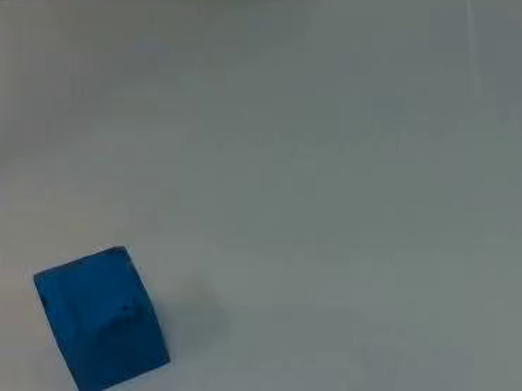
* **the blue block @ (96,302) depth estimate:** 17.2 in
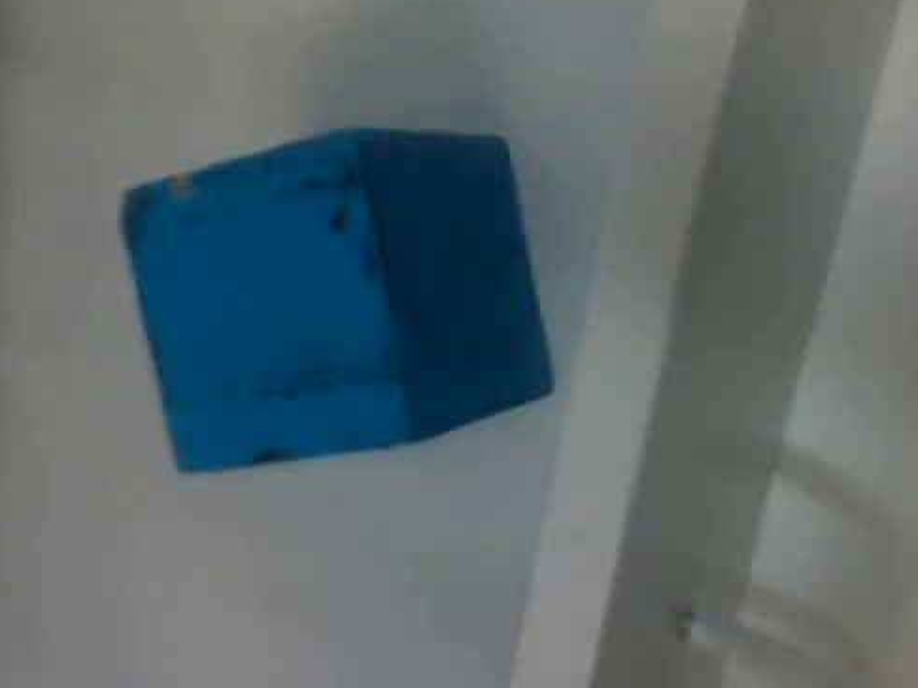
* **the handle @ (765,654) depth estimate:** 8.5 in
